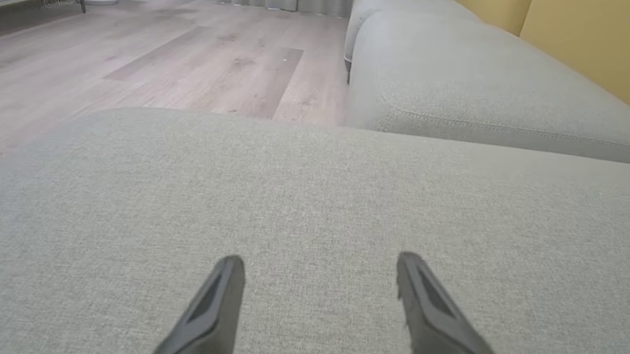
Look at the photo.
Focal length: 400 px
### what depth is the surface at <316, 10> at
approx. 3632 mm

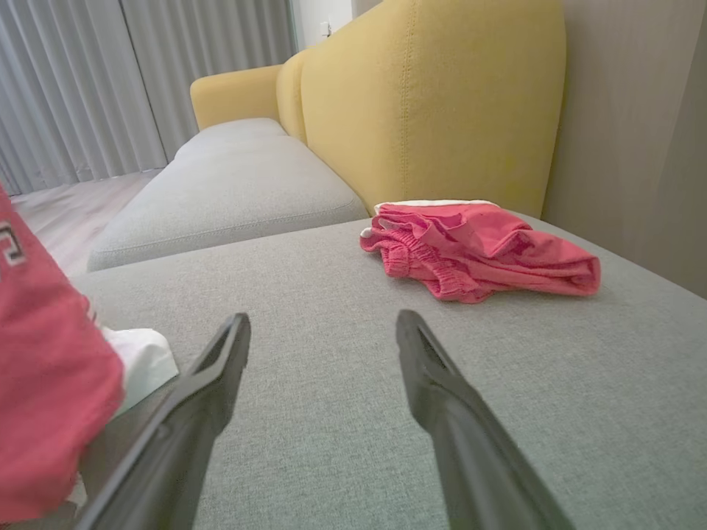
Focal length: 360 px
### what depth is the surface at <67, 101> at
approx. 2965 mm

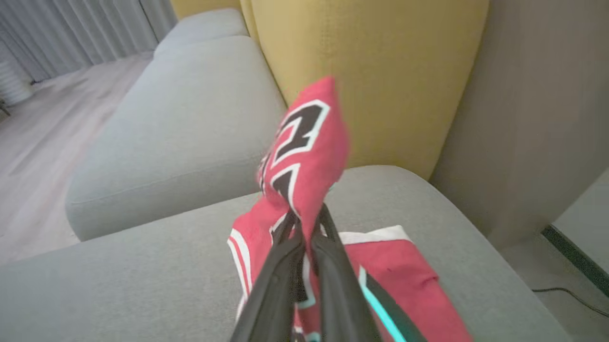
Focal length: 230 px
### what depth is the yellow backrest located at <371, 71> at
approx. 365 mm

